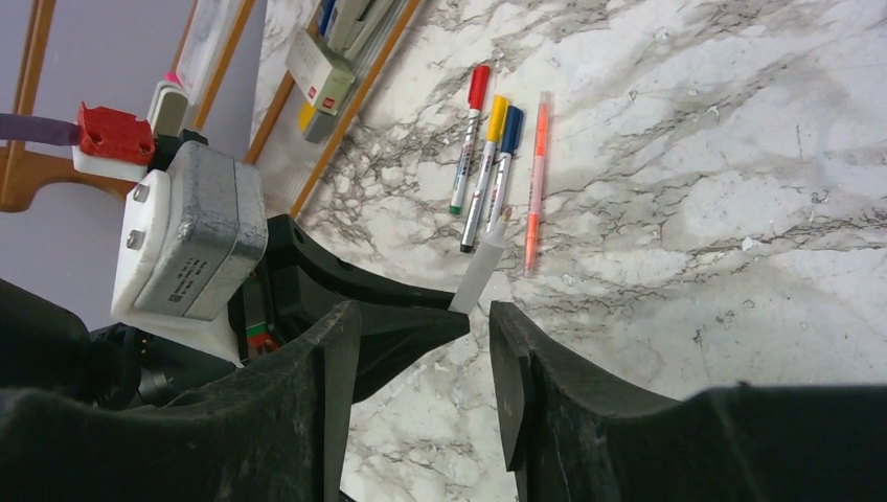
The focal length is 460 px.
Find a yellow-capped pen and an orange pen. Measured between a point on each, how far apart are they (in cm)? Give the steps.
Yellow-capped pen: at (500, 104), depth ≈ 40.3 cm
Orange pen: at (540, 157), depth ≈ 37.3 cm
Offset in the image plane ≈ 6.1 cm
Depth offset = 40.3 − 37.3 = 3.0 cm
Total distance = √(offset in the image plane² + depth offset²) = √(6.1² + 3.0²) = 6.8 cm
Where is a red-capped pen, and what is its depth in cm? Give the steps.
Pixel: (481, 72)
Opposite edges: (453, 213), (482, 65)
Size in pixels = √((482 − 453)² + (213 − 65)²) = 151 px
Actual size ≈ 14.0 cm
Distance from the camera = focal length × actual size ÷ size in pixels = 460 × 14.0 ÷ 151 = 42.6 cm
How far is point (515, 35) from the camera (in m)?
0.411
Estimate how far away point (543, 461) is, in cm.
7.4
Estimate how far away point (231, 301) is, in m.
0.175
